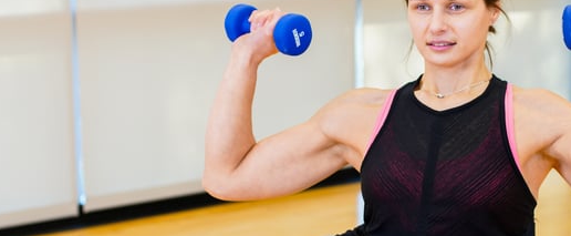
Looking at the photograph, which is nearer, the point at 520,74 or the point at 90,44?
the point at 90,44

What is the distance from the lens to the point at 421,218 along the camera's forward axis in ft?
7.23

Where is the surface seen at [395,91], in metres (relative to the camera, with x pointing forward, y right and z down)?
(2.33, 0.18, -0.04)

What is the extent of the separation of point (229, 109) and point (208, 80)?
255cm

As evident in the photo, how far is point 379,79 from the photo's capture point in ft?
17.5

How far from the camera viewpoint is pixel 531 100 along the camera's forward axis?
223 centimetres

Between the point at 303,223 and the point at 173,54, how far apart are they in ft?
2.27

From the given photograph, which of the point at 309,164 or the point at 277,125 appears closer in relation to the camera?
the point at 309,164

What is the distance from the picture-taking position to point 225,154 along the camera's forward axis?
2.32 metres

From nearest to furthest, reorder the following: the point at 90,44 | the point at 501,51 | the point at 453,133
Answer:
the point at 453,133, the point at 90,44, the point at 501,51

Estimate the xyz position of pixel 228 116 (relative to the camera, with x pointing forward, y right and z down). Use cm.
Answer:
(230, -9, 0)

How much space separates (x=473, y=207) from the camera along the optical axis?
2.18 meters

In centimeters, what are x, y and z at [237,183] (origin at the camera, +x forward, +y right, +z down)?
(233, -8, 10)

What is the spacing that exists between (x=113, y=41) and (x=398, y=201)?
8.29 feet

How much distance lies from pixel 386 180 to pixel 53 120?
247 centimetres

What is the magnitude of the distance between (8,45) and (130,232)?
2.28 feet

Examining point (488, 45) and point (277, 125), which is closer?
point (488, 45)

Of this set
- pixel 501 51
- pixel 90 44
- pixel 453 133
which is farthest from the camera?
pixel 501 51

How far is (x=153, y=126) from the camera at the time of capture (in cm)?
477

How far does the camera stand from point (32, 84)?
4.46 meters

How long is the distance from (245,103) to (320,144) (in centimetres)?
14

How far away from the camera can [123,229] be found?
15.2ft

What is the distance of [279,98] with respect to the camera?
5.06 meters
